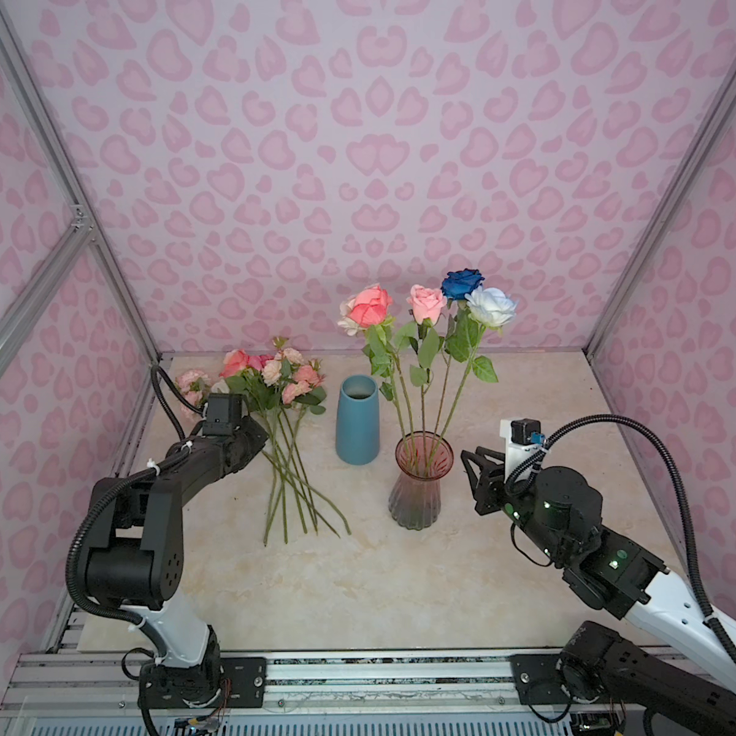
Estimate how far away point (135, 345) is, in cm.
119.5
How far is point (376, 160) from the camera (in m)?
0.90
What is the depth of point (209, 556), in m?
0.89
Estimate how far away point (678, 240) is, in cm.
94.1
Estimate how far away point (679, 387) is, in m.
0.96
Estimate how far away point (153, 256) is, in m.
1.04
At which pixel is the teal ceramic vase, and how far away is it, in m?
(357, 418), 0.912 m
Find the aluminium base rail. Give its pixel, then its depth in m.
(254, 693), 0.735 m
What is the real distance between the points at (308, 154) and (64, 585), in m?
0.97
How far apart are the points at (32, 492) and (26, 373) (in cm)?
21.3
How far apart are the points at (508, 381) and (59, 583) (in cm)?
108.0
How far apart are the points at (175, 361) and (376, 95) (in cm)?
80.3
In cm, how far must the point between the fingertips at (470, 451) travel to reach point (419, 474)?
9.0
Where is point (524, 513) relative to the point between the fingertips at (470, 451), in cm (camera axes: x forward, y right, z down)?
-12.4, 4.0, 6.6
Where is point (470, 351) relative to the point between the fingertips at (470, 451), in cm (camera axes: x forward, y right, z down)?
-1.9, -0.4, -15.9
